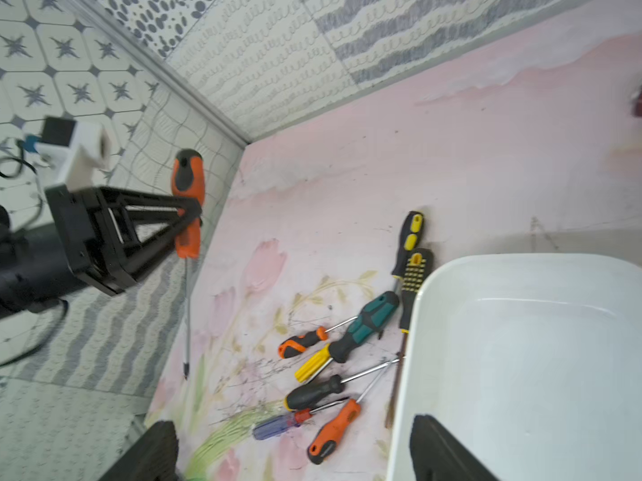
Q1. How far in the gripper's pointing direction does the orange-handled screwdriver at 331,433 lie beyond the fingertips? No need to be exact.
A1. 166 mm

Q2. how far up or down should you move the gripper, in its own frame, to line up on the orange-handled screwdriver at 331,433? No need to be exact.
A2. down by 231 mm

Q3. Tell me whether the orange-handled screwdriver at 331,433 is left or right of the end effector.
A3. right

